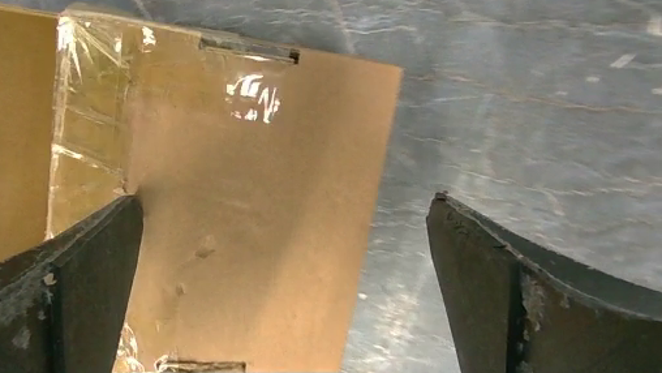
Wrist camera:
The off-center distance of the box near (x=249, y=144) from the gripper centerline is 11 mm left.
The forward distance from the fingertips along the gripper's axis to the box near (x=249, y=144) is 20 mm.
